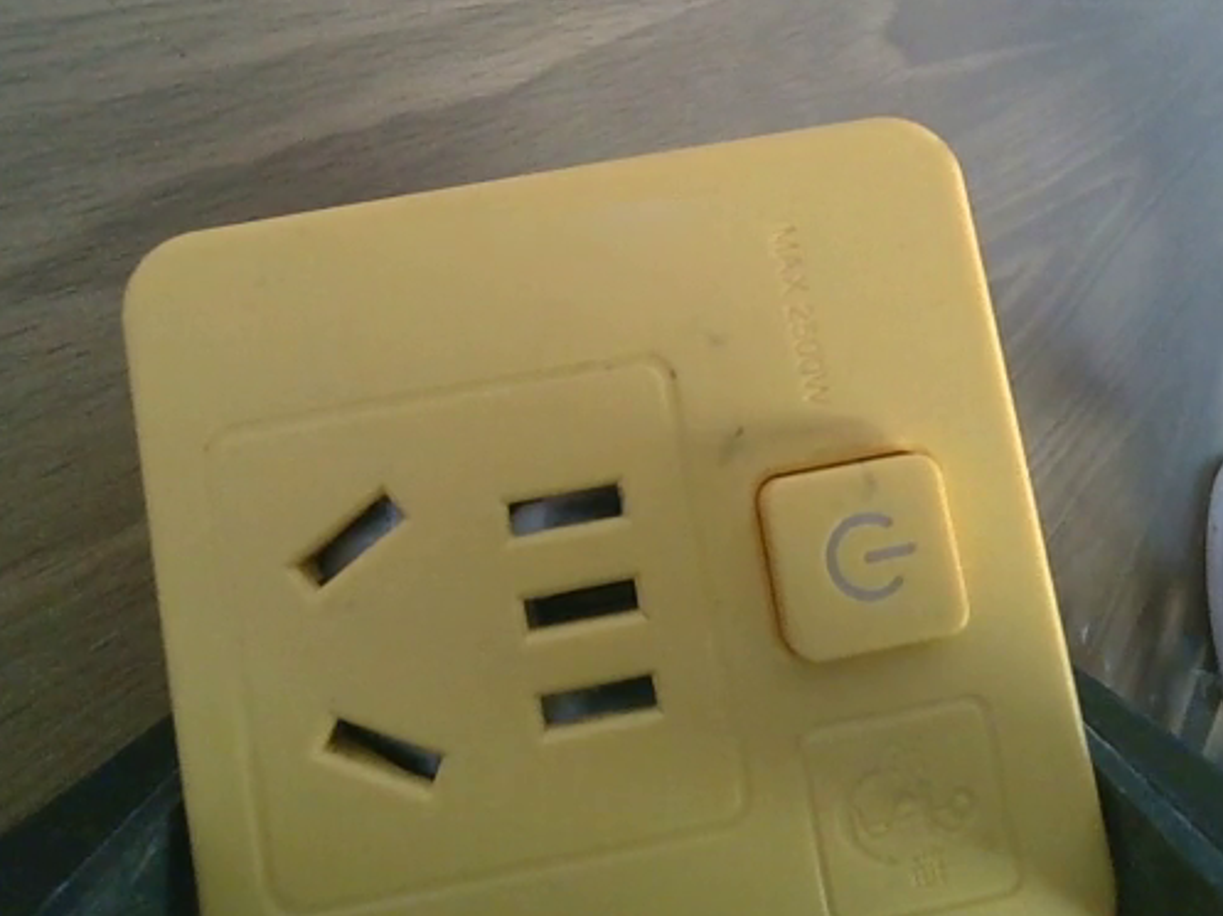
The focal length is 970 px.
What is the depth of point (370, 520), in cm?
6.7
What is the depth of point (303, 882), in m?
0.063
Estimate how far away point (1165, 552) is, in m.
0.292
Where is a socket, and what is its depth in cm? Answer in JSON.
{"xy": [606, 584], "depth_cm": 6.7}
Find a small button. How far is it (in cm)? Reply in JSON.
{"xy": [862, 555], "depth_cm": 6.8}
